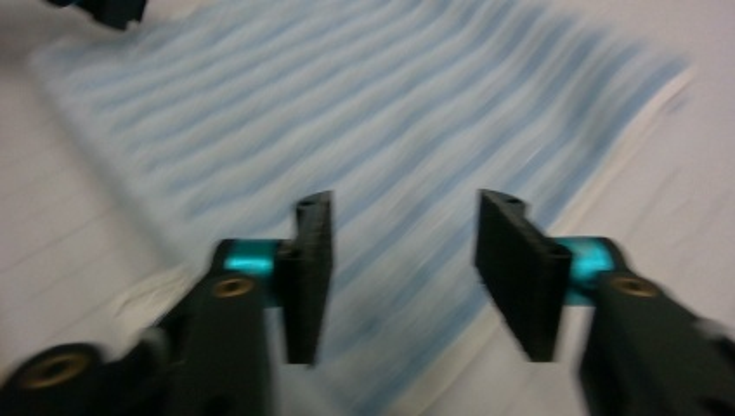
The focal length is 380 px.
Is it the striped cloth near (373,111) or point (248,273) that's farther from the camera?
the striped cloth near (373,111)
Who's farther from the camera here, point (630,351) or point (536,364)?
point (536,364)
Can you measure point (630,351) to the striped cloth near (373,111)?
roughly 0.164 m
